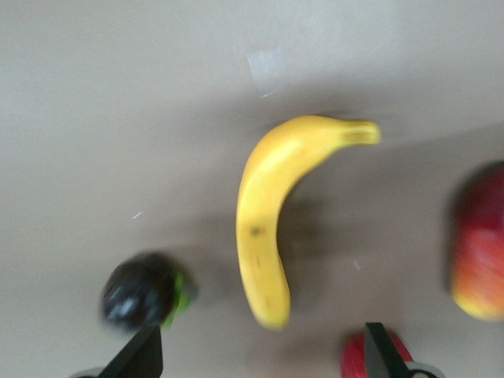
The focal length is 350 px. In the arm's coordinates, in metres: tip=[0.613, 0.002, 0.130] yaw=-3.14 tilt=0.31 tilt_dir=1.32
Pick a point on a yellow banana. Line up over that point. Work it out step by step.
Yellow banana: at (268, 225)
Spot straight below the gripper: (287, 215)
Error right in the image ≈ -0.011 m
Error up in the image ≈ 0.009 m (measured in the arm's xy plane; from this camera angle, the point appears below the landing spot)
Image right, in the arm's axes = (cos(yaw), sin(yaw)) = (cos(-3.14), sin(-3.14)) = (-1.000, -0.002)
Image up, in the arm's axes = (-sin(yaw), cos(yaw)) = (0.002, -1.000)
Move = error right × image right + error up × image up = -0.011 × (-1.000, -0.002) + 0.009 × (0.002, -1.000) = (0.011, -0.009) m
Target = tip + move = (0.613, 0.002) + (0.011, -0.009) = (0.624, -0.007) m
Length of the move = √(0.011² + (-0.009)²) = 0.014 m
Lined up already (within 0.02 m)? 0.014 < 0.02, so yes
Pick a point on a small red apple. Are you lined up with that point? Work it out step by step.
Small red apple: at (355, 375)
Spot straight below the gripper: (287, 215)
Error right in the image ≈ 0.058 m
Error up in the image ≈ -0.122 m
Image right, in the arm's axes = (cos(yaw), sin(yaw)) = (cos(-3.14), sin(-3.14)) = (-1.000, -0.002)
Image up, in the arm's axes = (-sin(yaw), cos(yaw)) = (0.002, -1.000)
Move = error right × image right + error up × image up = 0.058 × (-1.000, -0.002) + (-0.122) × (0.002, -1.000) = (-0.058, 0.122) m
Target = tip + move = (0.613, 0.002) + (-0.058, 0.122) = (0.555, 0.124) m
Length of the move = √((-0.058)² + 0.122²) = 0.135 m
Lined up (within 0.02 m)? 0.135 ≥ 0.02, so no
